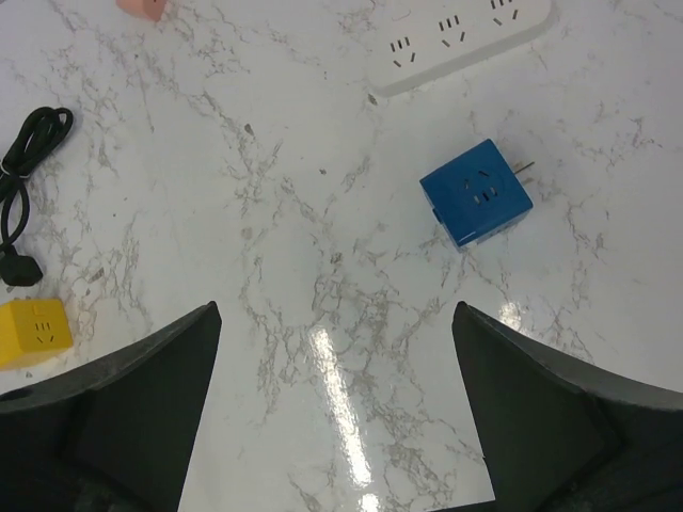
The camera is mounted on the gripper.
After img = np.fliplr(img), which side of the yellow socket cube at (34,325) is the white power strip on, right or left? Left.
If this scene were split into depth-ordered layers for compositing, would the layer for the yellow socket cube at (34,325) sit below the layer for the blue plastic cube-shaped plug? Yes.
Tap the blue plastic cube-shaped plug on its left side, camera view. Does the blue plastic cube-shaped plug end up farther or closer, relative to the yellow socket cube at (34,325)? Farther.
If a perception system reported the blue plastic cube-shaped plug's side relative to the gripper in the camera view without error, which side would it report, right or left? Right.
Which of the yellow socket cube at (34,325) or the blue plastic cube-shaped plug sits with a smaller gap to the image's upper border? The blue plastic cube-shaped plug.
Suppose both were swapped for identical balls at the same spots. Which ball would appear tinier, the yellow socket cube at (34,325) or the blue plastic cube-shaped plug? The yellow socket cube.
